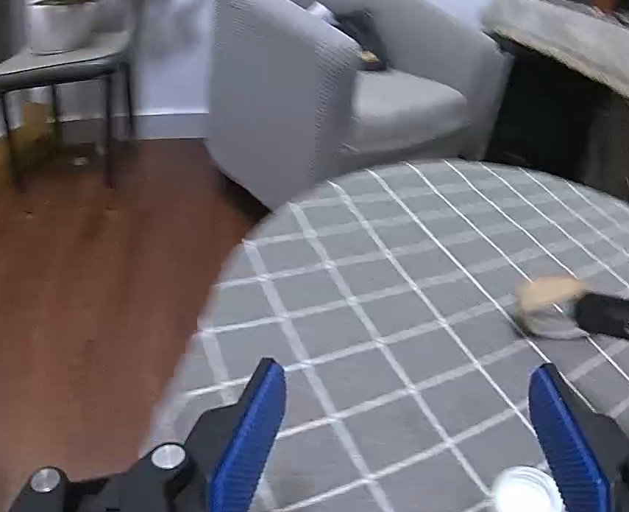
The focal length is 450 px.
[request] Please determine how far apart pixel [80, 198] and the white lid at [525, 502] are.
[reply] 138.2 cm
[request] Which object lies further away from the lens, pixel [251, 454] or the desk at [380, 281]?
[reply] the desk at [380, 281]
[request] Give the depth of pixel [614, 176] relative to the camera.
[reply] 140.6 cm
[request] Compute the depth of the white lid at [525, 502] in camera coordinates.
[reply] 14.9 cm
